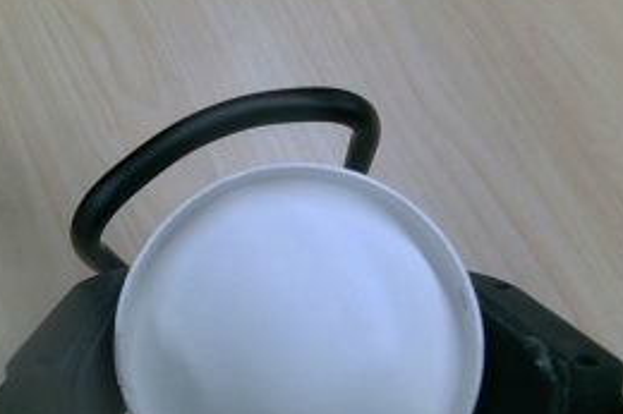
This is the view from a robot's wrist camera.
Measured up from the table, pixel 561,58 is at 0.000 m.
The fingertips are 0.108 m off the table.
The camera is 0.220 m above the table.
